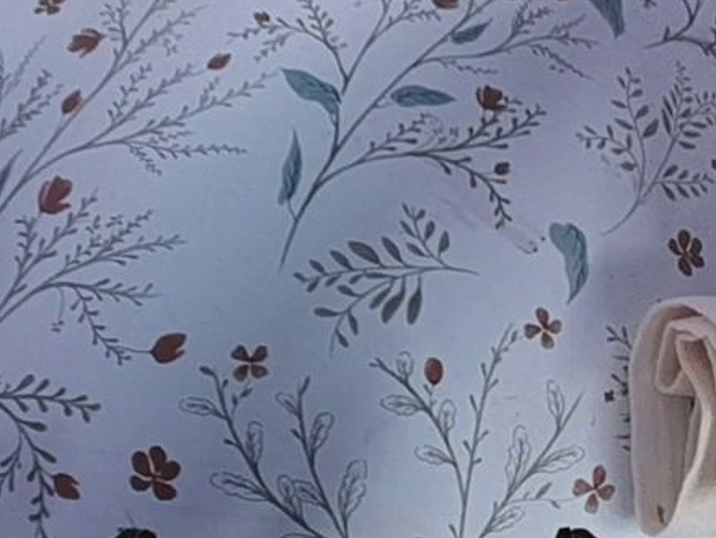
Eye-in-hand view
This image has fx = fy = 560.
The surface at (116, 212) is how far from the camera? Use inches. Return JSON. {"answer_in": 7.1}
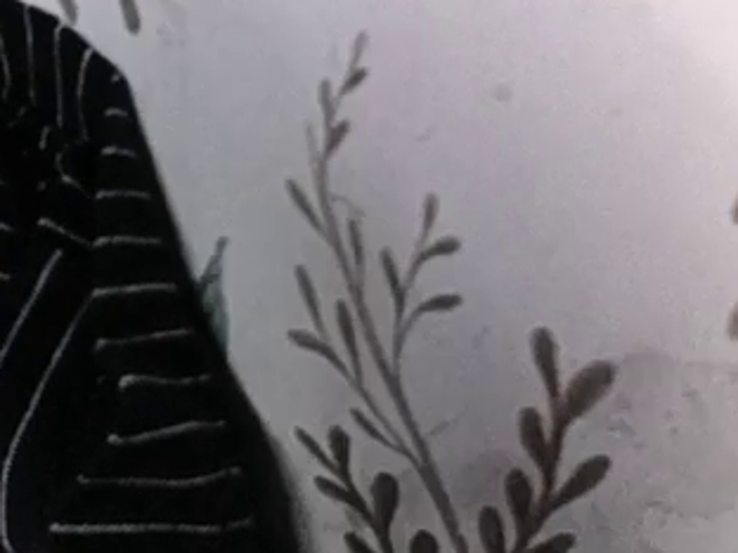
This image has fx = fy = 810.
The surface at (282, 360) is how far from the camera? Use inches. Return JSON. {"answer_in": 3.3}
